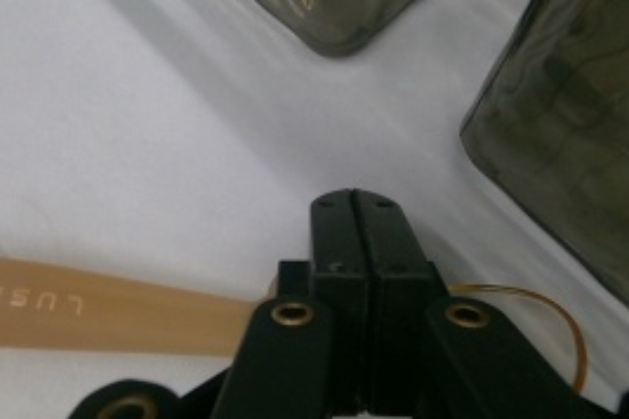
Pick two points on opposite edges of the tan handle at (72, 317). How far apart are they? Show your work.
Physical size ~ 1.6 cm
Edges: (71, 349), (74, 269)
Size in the image = sqrt((74 - 71)**2 + (349 - 269)**2) = 80 px
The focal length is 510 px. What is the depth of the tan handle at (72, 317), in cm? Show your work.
Depth = focal length * physical size / size in the image = 510 * 1.6 / 80 = 10.2 cm
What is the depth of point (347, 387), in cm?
7.2
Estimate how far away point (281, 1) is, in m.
0.127
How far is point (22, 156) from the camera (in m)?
0.126
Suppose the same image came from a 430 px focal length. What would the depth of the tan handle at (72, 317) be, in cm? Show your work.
Depth = focal length * physical size / size in the image = 430 * 1.6 / 80 = 8.6 cm
